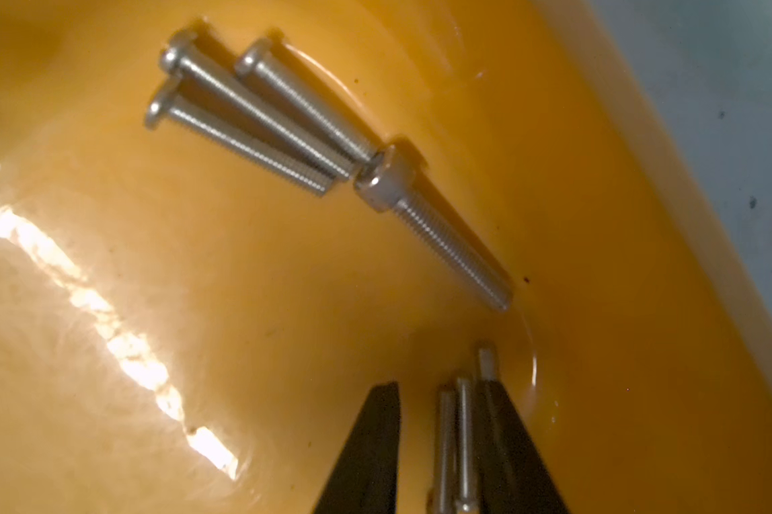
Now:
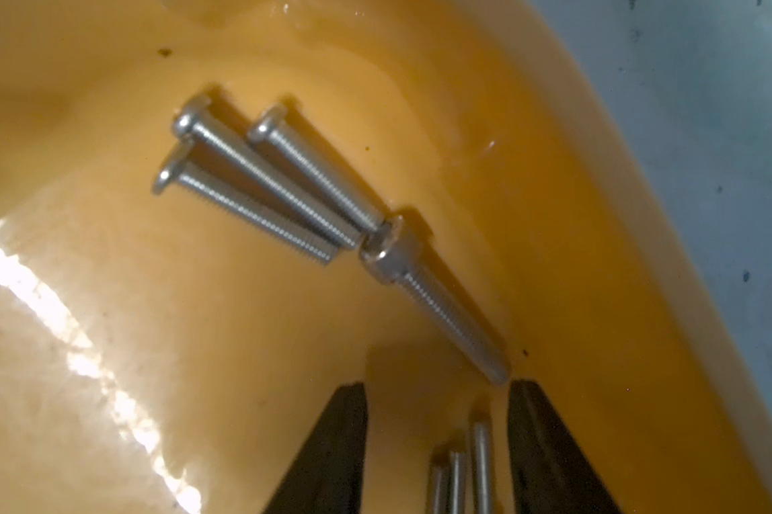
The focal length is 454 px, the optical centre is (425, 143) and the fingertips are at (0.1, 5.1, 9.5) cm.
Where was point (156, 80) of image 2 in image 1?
[141, 14]
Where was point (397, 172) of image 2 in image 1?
[387, 103]
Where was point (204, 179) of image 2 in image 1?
[195, 112]
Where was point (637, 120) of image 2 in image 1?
[633, 45]
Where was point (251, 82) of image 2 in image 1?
[236, 16]
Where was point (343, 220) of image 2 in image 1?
[336, 151]
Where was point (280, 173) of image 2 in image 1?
[269, 106]
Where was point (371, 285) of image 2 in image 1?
[366, 214]
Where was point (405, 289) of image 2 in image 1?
[400, 216]
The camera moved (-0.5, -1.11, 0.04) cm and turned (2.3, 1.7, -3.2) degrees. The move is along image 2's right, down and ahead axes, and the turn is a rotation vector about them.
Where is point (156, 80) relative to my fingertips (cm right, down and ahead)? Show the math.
In image 1: (141, 14)
Lens distortion: small
With the camera's turn undone = (141, 14) rotated by (-2.3, -1.7, 3.2) degrees = (133, 15)
Disparity in y = 15 - 80 = -65 px
Pixels from centre = 15 - 143 = -128 px
Depth = (focal length · move down - pixels from centre · move ahead) / disparity = (454 · (-1.11) - (-128) · 0.04) / (-65) = (-503.94 - (-5.12)) / (-65) = -498.82 / (-65) = 7.7 cm
Right of the camera = (x - centre x) · depth / focal length = (156 - 425) · 7.7 / 454 = -4.6 cm
Down from the camera = (y - centre y) · depth / focal length = (80 - 143) · 7.7 / 454 = -1.1 cm
Offset = (right, down, depth) - fingertips = (-4.6, -1.1, 7.7) - (0.1, 5.1, 9.5) = (-4.7, -6.2, -1.8) cm
Between the fingers? no
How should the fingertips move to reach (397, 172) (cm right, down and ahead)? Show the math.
In image 1: (387, 103)
Lens distortion: small, but non-square pixels can throw off triangulation
Estimated depth ≈ 10.4 cm
Right of the camera = (x - centre x) · depth / focal length = (397 - 425) · 10.4 / 454 = -0.6 cm
Down from the camera = (y - centre y) · depth / focal length = (172 - 143) · 10.4 / 454 = 0.7 cm
Offset = (right, down, depth) - fingertips = (-0.6, 0.7, 10.4) - (0.1, 5.1, 9.5) = (-0.7, -4.4, 0.9) cm
Between the fingers? no
